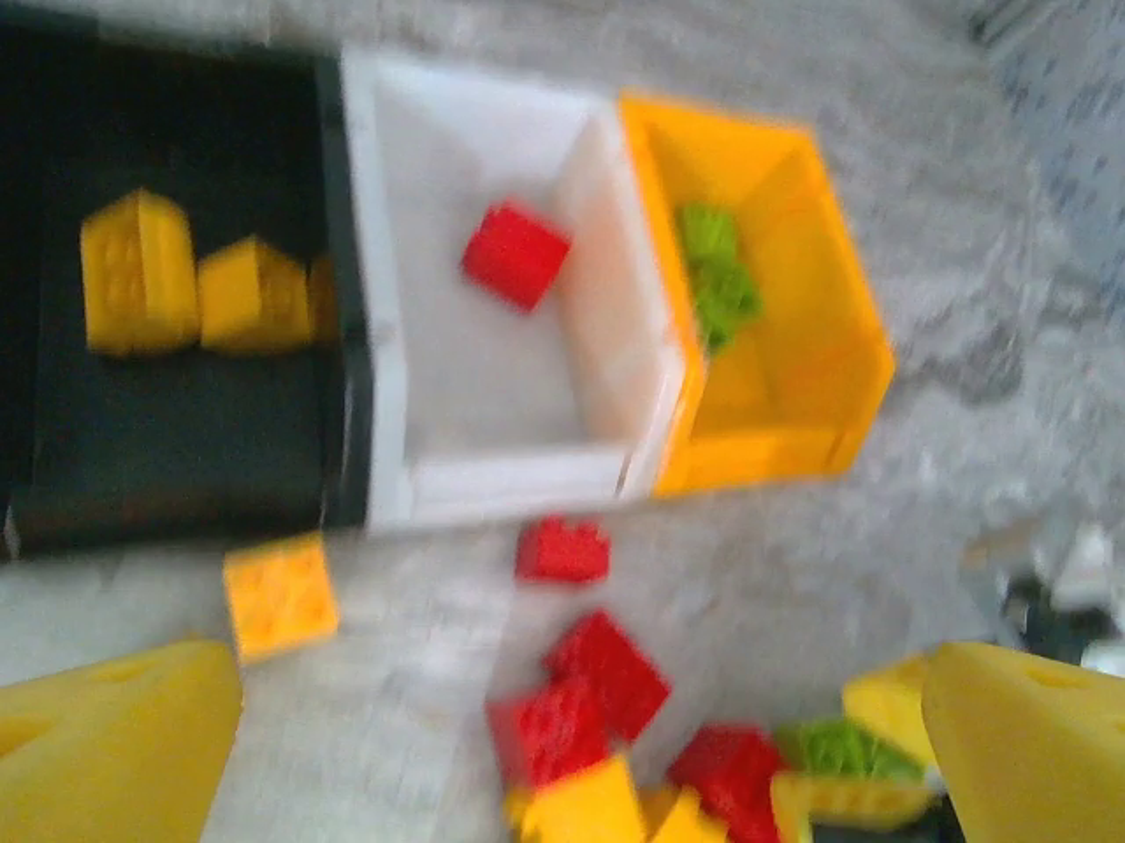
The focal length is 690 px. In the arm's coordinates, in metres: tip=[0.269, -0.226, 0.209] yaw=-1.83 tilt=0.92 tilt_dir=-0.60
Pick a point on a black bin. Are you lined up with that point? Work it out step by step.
Black bin: pixel (178, 441)
Where the gripper would land, going straight down: (370, 704)
Offset right in the picture ~ -0.084 m
Offset up in the picture ~ 0.093 m
Picture right, in the arm's axes = (cos(yaw), sin(yaw)) = (cos(-1.83), sin(-1.83)) = (-0.256, -0.967)
Picture up, in the arm's axes = (-sin(yaw), cos(yaw)) = (0.967, -0.256)
Move = offset right * picture right + offset up * picture up = -0.084 * (-0.256, -0.967) + 0.093 * (0.967, -0.256) = (0.111, 0.057) m
New position = tip + move = (0.269, -0.226) + (0.111, 0.057) = (0.380, -0.169) m
Distance to move = sqrt(0.111**2 + 0.057**2) = 0.125 m
Lined up (within 0.02 m)? 0.125 >= 0.02, so no
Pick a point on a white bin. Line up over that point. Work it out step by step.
White bin: pixel (473, 396)
Where the gripper would land, going straight down: (370, 704)
Offset right in the picture ~ 0.032 m
Offset up in the picture ~ 0.134 m
Picture right, in the arm's axes = (cos(yaw), sin(yaw)) = (cos(-1.83), sin(-1.83)) = (-0.256, -0.967)
Picture up, in the arm's axes = (-sin(yaw), cos(yaw)) = (0.967, -0.256)
Move = offset right * picture right + offset up * picture up = 0.032 * (-0.256, -0.967) + 0.134 * (0.967, -0.256) = (0.121, -0.065) m
New position = tip + move = (0.269, -0.226) + (0.121, -0.065) = (0.390, -0.291) m
Distance to move = sqrt(0.121**2 + (-0.065)**2) = 0.137 m
Lined up to begin with (within 0.02 m)? 0.137 >= 0.02, so no
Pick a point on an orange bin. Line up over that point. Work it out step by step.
Orange bin: pixel (800, 396)
Where the gripper would land, going straight down: (370, 704)
Offset right in the picture ~ 0.205 m
Offset up in the picture ~ 0.157 m
Picture right, in the arm's axes = (cos(yaw), sin(yaw)) = (cos(-1.83), sin(-1.83)) = (-0.256, -0.967)
Picture up, in the arm's axes = (-sin(yaw), cos(yaw)) = (0.967, -0.256)
Move = offset right * picture right + offset up * picture up = 0.205 * (-0.256, -0.967) + 0.157 * (0.967, -0.256) = (0.099, -0.238) m
New position = tip + move = (0.269, -0.226) + (0.099, -0.238) = (0.368, -0.464) m
Distance to move = sqrt(0.099**2 + (-0.238)**2) = 0.258 m
Lined up to begin with (within 0.02 m)? 0.258 >= 0.02, so no
